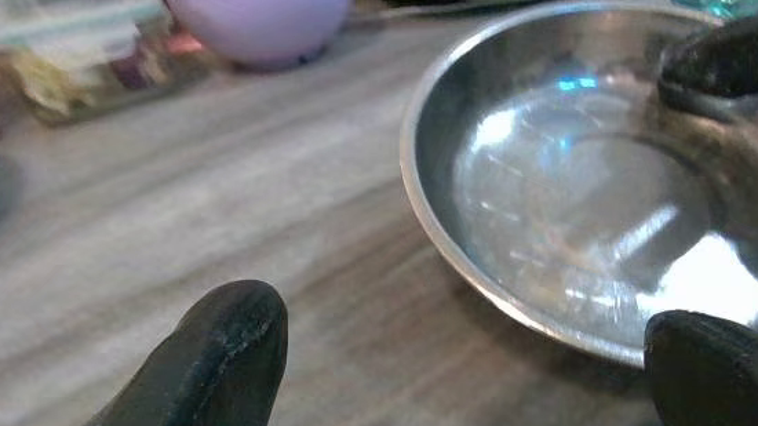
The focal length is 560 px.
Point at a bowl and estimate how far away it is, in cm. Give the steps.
Location: (273, 21)
Edge pixels: (188, 29), (349, 7)
Size in the image = √((349 - 188)² + (29 - 7)²) = 162 px
Actual size ≈ 10.8 cm
Distance = focal length · actual size / size in the image = 560 · 10.8 / 162 = 37.3 cm
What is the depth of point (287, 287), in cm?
19.5
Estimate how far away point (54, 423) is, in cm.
16.0
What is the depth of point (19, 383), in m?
0.173
